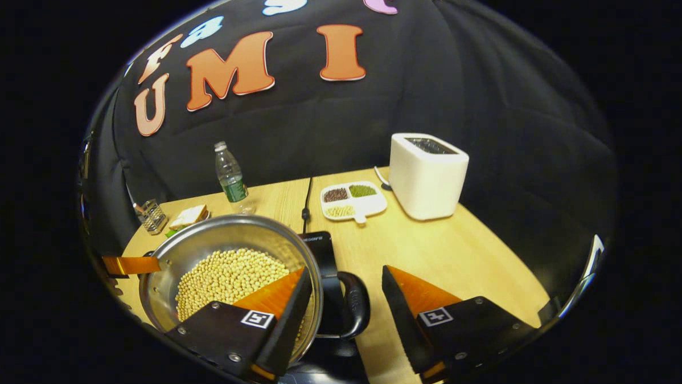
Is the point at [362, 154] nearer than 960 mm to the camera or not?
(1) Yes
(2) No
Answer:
1
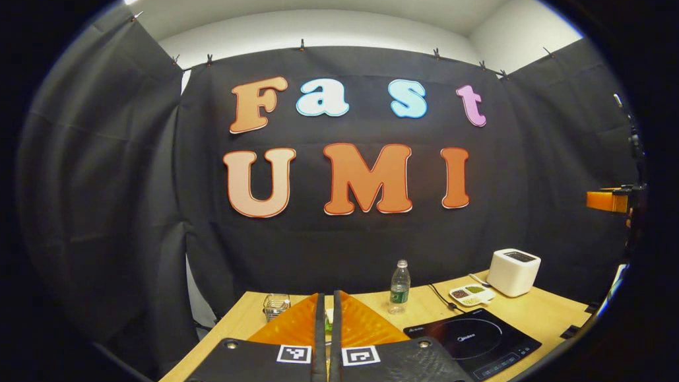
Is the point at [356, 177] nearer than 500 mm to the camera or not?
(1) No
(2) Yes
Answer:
1
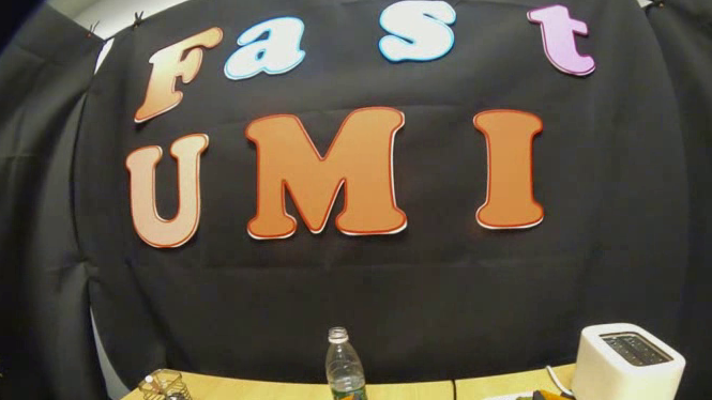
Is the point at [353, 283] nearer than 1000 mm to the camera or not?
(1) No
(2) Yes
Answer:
2
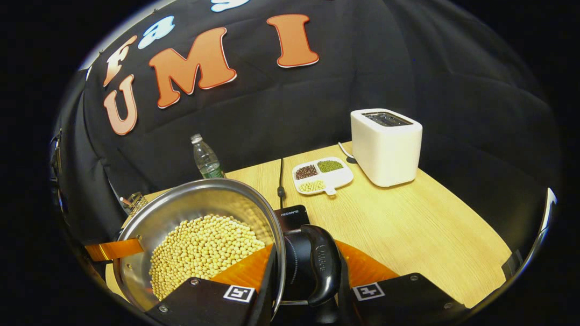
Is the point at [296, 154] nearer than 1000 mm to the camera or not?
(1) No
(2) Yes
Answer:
2
